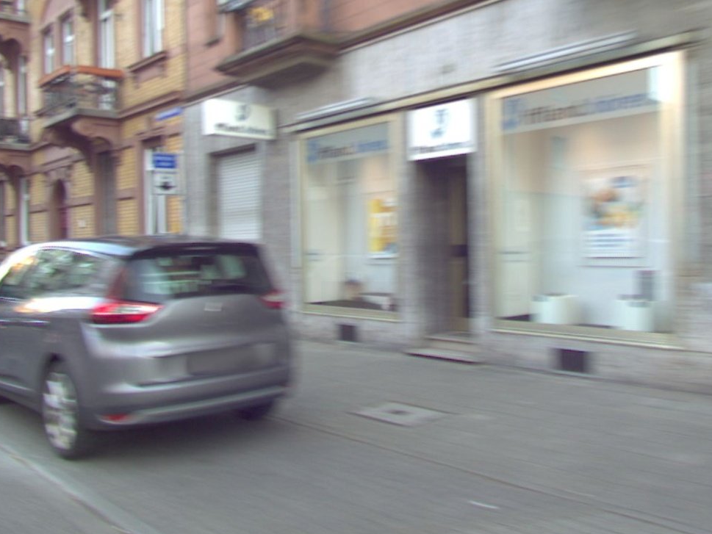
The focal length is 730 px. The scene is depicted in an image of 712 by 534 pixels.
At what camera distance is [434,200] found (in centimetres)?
933

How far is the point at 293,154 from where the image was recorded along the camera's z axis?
1100cm

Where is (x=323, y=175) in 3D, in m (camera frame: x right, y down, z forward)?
(-0.49, -1.35, 11.16)

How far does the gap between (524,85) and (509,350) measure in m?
2.78

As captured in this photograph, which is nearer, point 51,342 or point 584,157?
point 51,342

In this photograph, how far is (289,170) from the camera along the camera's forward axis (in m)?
11.1

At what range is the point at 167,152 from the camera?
16103 mm

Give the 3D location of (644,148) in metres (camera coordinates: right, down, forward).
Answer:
(3.01, -1.20, 7.55)

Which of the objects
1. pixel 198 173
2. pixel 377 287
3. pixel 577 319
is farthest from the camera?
pixel 198 173

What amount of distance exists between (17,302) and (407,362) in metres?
4.42

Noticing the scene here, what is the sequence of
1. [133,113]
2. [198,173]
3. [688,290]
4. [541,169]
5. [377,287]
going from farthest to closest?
1. [133,113]
2. [198,173]
3. [377,287]
4. [541,169]
5. [688,290]

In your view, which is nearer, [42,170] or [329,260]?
[329,260]

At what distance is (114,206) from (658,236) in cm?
1288

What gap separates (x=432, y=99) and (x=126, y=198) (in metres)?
9.30

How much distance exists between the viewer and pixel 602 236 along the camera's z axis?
311 inches

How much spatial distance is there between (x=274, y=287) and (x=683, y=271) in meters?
4.16

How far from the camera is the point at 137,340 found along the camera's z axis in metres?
5.05

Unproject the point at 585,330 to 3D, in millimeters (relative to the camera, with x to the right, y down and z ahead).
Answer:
(2271, 616, 7244)

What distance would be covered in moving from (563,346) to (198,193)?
26.0ft

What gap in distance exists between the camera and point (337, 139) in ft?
36.5

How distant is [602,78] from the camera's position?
7647 mm

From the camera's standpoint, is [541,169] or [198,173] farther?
[198,173]

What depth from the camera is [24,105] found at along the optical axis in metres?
21.8
